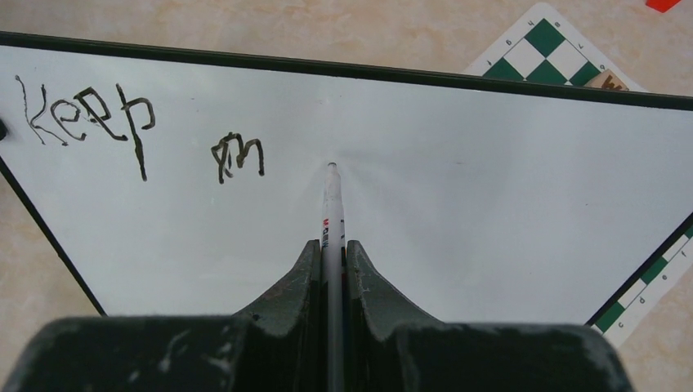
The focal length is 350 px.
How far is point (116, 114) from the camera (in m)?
0.184
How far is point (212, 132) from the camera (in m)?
0.188
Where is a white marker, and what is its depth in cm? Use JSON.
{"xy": [333, 210], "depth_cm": 15.4}
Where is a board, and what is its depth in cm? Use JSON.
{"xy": [542, 52], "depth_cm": 42.1}
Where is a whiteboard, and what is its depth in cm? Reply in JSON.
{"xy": [516, 193], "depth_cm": 20.5}
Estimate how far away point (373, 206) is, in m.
0.216
